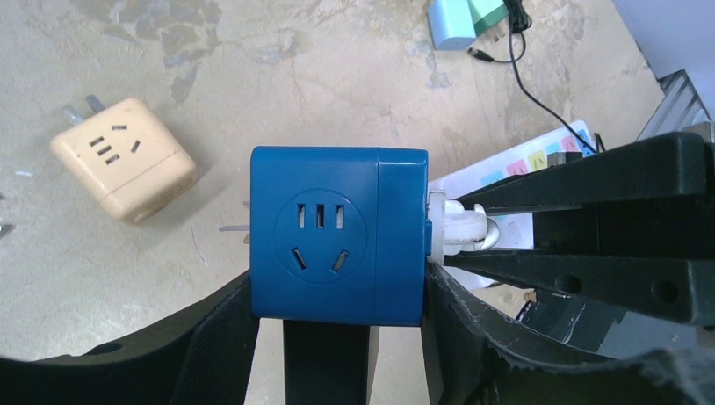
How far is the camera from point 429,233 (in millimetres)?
130

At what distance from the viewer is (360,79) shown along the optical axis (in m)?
0.358

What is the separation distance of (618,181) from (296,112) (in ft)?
0.830

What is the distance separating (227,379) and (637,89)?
2.178 ft

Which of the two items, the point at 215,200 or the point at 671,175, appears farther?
the point at 215,200

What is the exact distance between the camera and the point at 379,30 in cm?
37.4

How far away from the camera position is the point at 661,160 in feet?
0.408

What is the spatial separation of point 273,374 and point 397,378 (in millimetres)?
113

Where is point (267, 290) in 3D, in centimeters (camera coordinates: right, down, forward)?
(-2.9, 2.9, 12.4)

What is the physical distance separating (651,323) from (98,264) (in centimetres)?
61.4

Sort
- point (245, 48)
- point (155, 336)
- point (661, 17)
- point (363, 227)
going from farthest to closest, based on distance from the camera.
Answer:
point (661, 17) > point (245, 48) > point (363, 227) > point (155, 336)

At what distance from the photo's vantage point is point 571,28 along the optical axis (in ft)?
1.631

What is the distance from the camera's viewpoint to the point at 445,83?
399 millimetres

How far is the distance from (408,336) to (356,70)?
0.252 metres

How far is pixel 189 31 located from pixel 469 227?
27.5 cm

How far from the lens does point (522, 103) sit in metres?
0.441

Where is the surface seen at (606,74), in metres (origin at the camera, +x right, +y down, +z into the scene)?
(0.348, -0.179, 0.517)

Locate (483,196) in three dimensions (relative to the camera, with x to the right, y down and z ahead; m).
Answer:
(0.060, -0.003, 0.177)

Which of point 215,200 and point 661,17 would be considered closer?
point 215,200

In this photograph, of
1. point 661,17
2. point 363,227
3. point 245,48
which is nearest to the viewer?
point 363,227

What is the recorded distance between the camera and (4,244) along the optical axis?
241 mm

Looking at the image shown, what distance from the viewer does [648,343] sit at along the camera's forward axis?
1.550 ft
